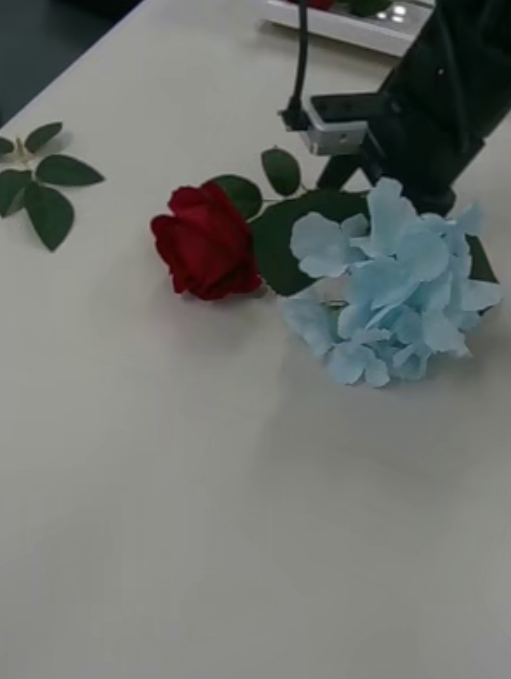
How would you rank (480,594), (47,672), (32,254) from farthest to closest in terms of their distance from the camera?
(32,254) → (480,594) → (47,672)

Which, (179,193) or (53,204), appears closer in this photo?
(179,193)

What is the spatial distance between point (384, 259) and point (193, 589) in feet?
0.754

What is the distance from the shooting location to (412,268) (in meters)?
0.427

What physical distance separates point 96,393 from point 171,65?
433 millimetres

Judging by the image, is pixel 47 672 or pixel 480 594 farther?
pixel 480 594

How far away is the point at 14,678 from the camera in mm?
354

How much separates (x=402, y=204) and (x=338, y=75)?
1.310 feet

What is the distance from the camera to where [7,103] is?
2.016 metres

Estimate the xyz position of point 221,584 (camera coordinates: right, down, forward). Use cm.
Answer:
(-2.0, 14.5, 39.4)

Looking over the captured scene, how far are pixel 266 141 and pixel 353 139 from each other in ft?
0.676

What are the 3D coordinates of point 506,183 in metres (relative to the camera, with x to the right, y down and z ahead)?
(0.246, -0.153, 0.670)

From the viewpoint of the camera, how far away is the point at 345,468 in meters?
0.451

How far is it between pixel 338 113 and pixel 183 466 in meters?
0.265

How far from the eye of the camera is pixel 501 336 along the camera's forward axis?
54.0 centimetres

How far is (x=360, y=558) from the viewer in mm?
411

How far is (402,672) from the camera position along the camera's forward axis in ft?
1.209

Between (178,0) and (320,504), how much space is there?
2.211 ft

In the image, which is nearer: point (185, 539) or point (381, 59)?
point (185, 539)

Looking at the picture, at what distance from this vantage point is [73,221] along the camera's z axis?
583 millimetres

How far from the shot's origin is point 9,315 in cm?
51.3

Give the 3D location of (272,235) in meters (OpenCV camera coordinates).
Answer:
(0.012, -0.073, 0.488)

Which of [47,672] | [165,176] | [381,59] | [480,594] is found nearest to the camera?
[47,672]
